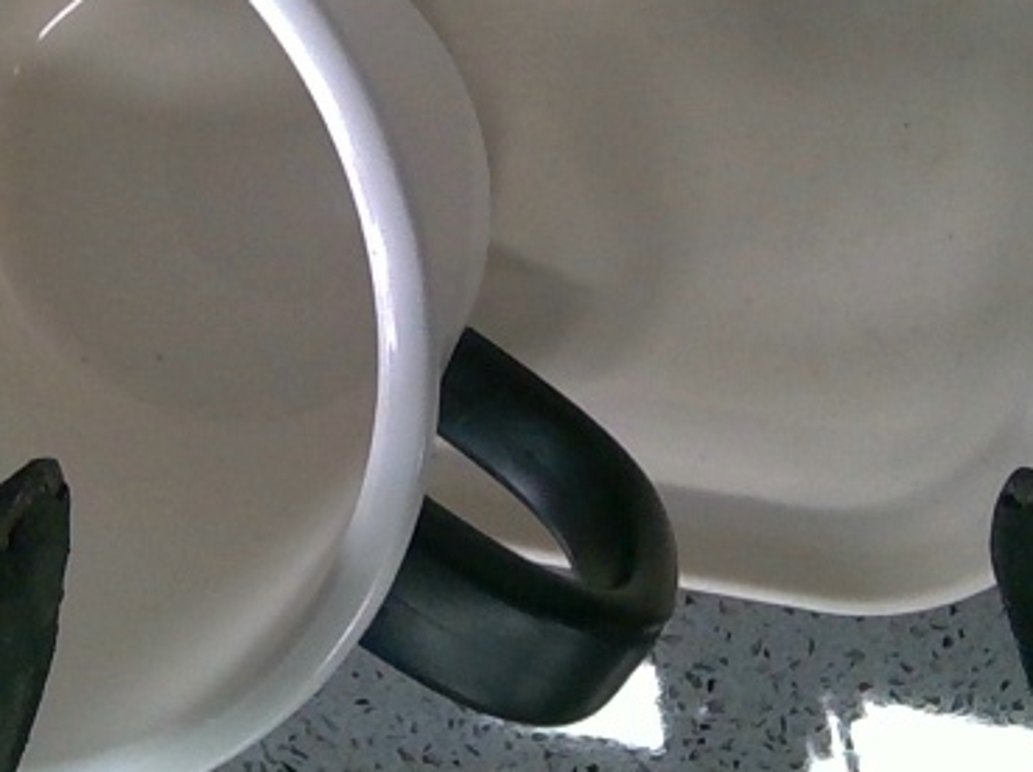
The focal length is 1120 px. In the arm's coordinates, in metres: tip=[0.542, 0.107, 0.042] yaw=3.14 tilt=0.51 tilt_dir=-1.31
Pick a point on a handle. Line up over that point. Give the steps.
Handle: pixel (530, 641)
Spot straight below the gripper: (549, 410)
Gap right in the picture ~ 0.000 m
Gap up in the picture ~ -0.015 m
Picture right, in the arm's axes = (cos(yaw), sin(yaw)) = (cos(3.14), sin(3.14)) = (-1.000, 0.002)
Picture up, in the arm's axes = (-sin(yaw), cos(yaw)) = (-0.002, -1.000)
Move = gap right * picture right + gap up * picture up = 0.000 * (-1.000, 0.002) + (-0.015) * (-0.002, -1.000) = (0.000, 0.015) m
New position = tip + move = (0.542, 0.107) + (0.000, 0.015) = (0.542, 0.122) m
Length of the move = sqrt(0.000**2 + 0.015**2) = 0.015 m
Lined up before the move (within 0.02 m)? 0.015 < 0.02, so yes
